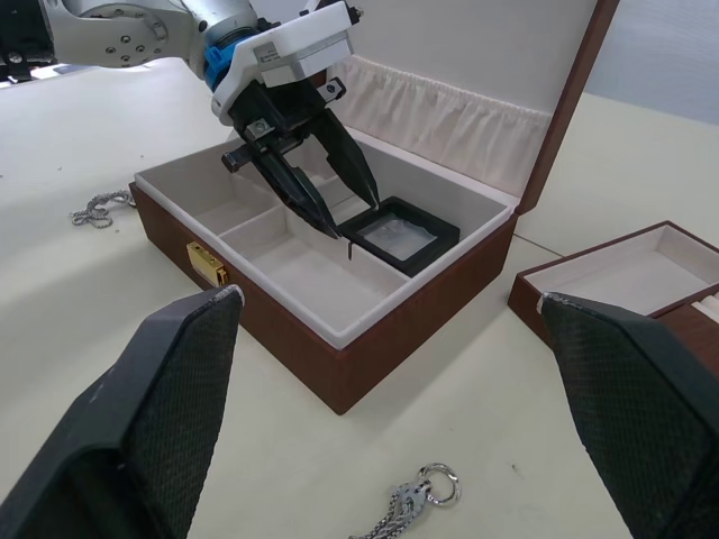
Which has the lower depth value, point (x=427, y=400) or point (x=662, y=332)? Tell me briefly. Point (x=662, y=332) is closer to the camera.
Is point (x=125, y=25) more in the foreground than point (x=488, y=441)? No
How far is point (x=218, y=80) from where the picture was taken? Tell me briefly. 28.0 cm or so.
Hey, which is nearer the camera, point (x=312, y=322) or point (x=466, y=204)? Tell me briefly. Point (x=312, y=322) is nearer.
